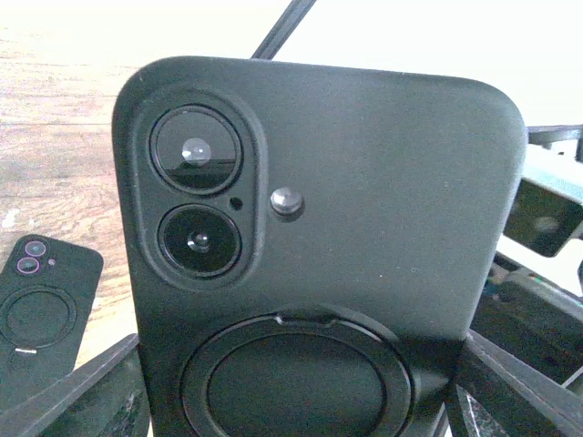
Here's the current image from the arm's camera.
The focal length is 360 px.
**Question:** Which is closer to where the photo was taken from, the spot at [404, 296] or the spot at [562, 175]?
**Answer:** the spot at [404, 296]

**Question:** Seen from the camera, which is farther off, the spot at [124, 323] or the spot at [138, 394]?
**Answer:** the spot at [124, 323]

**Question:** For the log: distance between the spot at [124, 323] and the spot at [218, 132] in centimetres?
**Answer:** 35.1 cm

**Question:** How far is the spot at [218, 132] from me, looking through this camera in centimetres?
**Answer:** 6.3 cm

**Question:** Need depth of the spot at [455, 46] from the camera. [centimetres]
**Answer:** 58.0 cm

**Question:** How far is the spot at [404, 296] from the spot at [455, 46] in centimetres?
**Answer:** 63.7 cm

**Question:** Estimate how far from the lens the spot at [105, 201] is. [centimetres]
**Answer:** 41.0 cm

